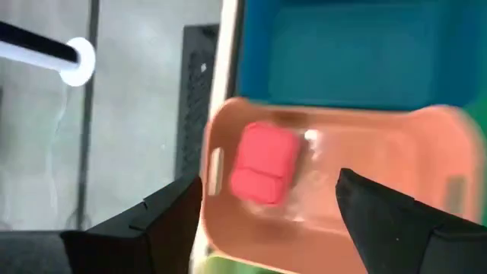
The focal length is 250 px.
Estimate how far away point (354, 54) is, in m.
0.24
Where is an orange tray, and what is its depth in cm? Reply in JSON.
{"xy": [426, 163], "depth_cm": 21.0}
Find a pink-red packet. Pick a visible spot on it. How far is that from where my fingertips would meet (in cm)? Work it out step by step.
Where the fingertips would meet: at (268, 182), depth ≈ 11.0 cm
Pink-red packet: at (262, 163), depth ≈ 18.8 cm
Forward = object depth - fingertip depth = 18.8 - 11.0 = 7.8 cm
Right of the fingertips ≈ 0.3 cm
Down from the fingertips ≈ -0.1 cm
Total distance = √(forward² + right² + down²) = √(7.8² + 0.3² + (-0.1)²) = 7.8 cm
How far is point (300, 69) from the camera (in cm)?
25.6
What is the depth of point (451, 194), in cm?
17.7
